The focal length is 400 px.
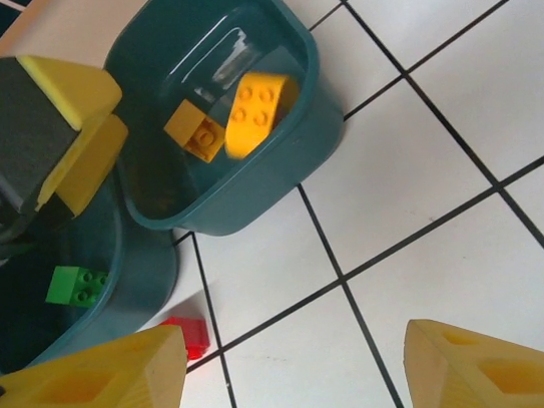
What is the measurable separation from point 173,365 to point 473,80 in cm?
22.9

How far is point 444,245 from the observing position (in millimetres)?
210

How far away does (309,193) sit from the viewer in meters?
0.272

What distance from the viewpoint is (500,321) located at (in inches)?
7.24

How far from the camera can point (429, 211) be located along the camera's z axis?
221mm

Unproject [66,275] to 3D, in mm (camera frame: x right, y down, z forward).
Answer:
(-178, 62, 348)

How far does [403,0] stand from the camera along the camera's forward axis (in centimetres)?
28.1

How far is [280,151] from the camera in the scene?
23.1 centimetres

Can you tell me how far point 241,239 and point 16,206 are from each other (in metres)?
0.164

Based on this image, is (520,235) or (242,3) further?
(242,3)

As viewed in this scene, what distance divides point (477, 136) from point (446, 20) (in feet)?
0.298

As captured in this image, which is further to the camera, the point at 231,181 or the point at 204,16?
the point at 204,16

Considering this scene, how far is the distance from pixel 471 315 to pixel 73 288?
0.301 metres

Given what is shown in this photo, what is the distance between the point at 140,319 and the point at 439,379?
268mm

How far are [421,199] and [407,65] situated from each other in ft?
0.319

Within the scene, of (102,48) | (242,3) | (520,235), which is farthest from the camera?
(102,48)

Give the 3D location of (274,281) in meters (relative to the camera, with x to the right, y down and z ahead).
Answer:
(0.002, 0.051, 0.265)

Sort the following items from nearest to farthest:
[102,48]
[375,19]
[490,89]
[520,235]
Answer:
[520,235] → [490,89] → [375,19] → [102,48]

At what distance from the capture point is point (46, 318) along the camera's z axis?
14.14 inches

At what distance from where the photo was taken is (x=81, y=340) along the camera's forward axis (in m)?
0.279

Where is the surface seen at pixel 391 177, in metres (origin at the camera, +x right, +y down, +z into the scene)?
(0.073, -0.016, 0.241)

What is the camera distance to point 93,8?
449 mm

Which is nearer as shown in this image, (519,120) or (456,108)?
(519,120)
